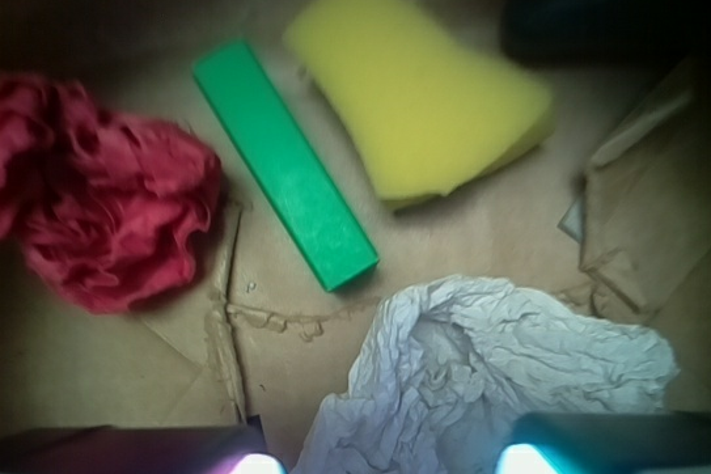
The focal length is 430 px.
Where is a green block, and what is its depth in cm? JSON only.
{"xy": [283, 163], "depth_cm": 9.8}
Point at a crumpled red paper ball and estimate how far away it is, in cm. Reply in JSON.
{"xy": [93, 191], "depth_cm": 9.7}
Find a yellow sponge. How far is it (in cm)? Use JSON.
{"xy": [414, 100], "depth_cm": 9.8}
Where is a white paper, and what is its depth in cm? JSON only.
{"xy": [466, 427], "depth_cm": 10.6}
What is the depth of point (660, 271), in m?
0.12
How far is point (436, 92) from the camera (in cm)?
9.7
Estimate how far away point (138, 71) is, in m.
0.12
